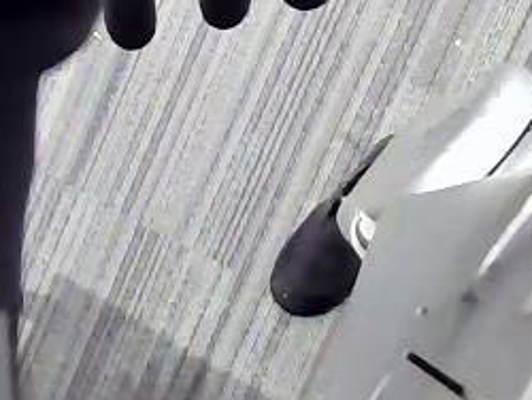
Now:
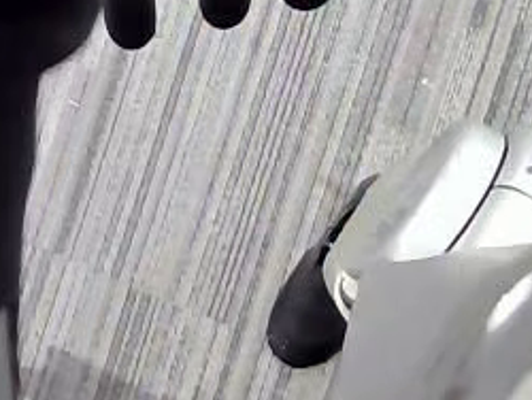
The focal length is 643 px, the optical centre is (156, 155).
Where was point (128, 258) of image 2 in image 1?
[140, 195]
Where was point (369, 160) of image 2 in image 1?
[391, 119]
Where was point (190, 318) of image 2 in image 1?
[196, 259]
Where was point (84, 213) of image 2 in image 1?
[99, 148]
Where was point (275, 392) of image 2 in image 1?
[272, 337]
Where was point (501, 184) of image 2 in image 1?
out of view
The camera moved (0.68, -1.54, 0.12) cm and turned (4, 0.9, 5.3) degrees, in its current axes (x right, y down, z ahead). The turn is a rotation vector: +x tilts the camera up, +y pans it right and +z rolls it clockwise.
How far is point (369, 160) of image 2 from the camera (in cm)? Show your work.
Same point in image 1: (391, 119)
Lens distortion: small
Without the rotation = (391, 119) rotated by (-4, -0.9, -5.3) degrees = (377, 143)
Parallax in y = 143 - 160 = -17 px
Pixels from centre = 143 - 155 = -12 px
Depth = (focal length × move down - pixels from centre × move ahead) / parallax = (643 × (-1.54) - (-12) × 0.12) / (-17) = (-990.22 - (-1.44)) / (-17) = -988.78 / (-17) = 58.2 cm
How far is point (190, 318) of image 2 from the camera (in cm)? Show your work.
Same point in image 1: (196, 259)
Lens distortion: small
Without the rotation = (196, 259) rotated by (-4, -0.9, -5.3) degrees = (198, 302)
Parallax in y = 302 - 318 = -16 px
Pixels from centre = 302 - 155 = 147 px
Depth = (focal length × move down - pixels from centre × move ahead) / parallax = (643 × (-1.54) - 147 × 0.12) / (-16) = (-990.22 - 17.64) / (-16) = -1007.86 / (-16) = 63.0 cm
